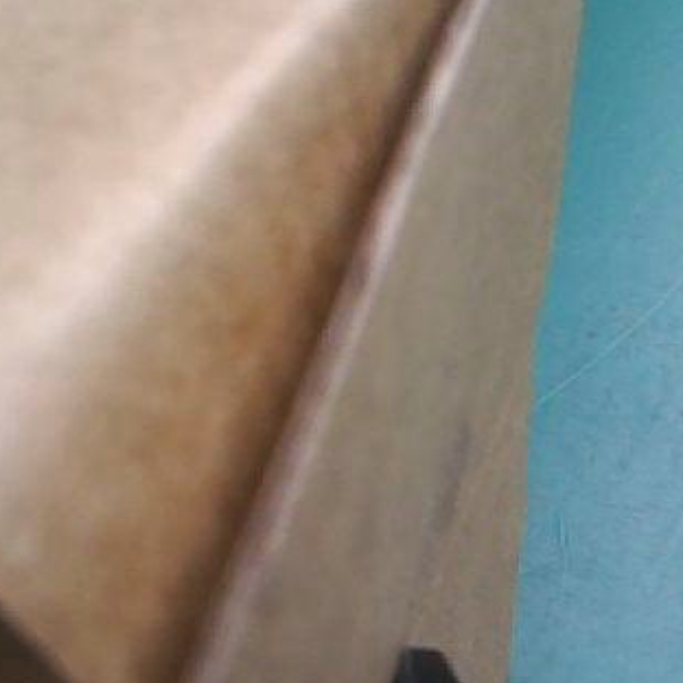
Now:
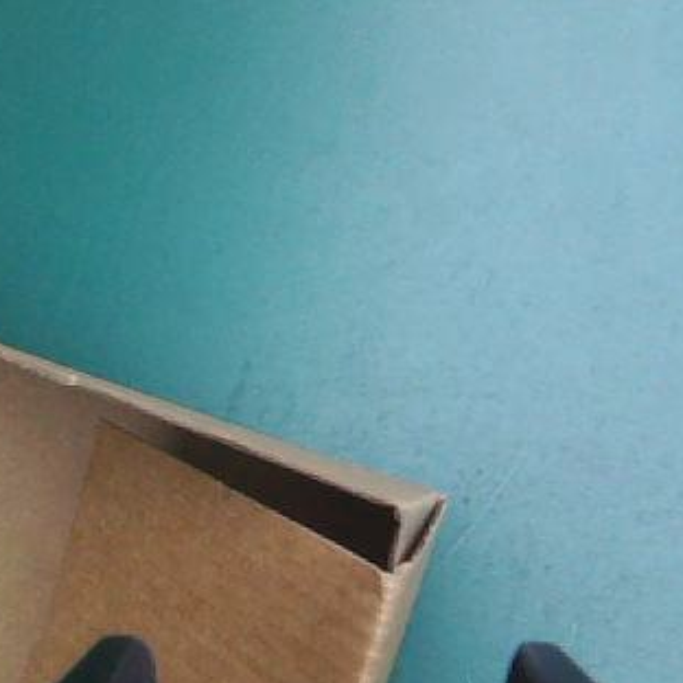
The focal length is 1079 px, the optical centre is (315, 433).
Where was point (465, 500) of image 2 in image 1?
[590, 334]
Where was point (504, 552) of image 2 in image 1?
[631, 391]
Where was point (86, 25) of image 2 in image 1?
out of view
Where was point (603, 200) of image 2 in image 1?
out of view
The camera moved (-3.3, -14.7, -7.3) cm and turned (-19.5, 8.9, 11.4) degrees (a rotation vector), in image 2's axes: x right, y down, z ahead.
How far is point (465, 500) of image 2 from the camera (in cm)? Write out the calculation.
In image 1: (590, 334)
Lens distortion: small
With the camera's turn undone = (590, 334) rotated by (19.5, -8.9, -11.4) degrees = (370, -96)
Shift in y = -96 - 500 = -596 px
Pixels from centre = -96 - 433 = -529 px
Depth = (focal length * move down - pixels from centre * move ahead) / shift = (1079 * (-14.7) - (-529) * (-7.3)) / (-596) = (-15861.3 - 3861.7) / (-596) = -19723 / (-596) = 33.1 cm
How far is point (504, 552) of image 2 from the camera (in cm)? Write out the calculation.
In image 1: (631, 391)
Lens distortion: small
With the camera's turn undone = (631, 391) rotated by (19.5, -8.9, -11.4) degrees = (421, -38)
Shift in y = -38 - 552 = -590 px
Pixels from centre = -38 - 433 = -471 px
Depth = (focal length * move down - pixels from centre * move ahead) / shift = (1079 * (-14.7) - (-471) * (-7.3)) / (-590) = (-15861.3 - 3438.3) / (-590) = -19299.6 / (-590) = 32.7 cm
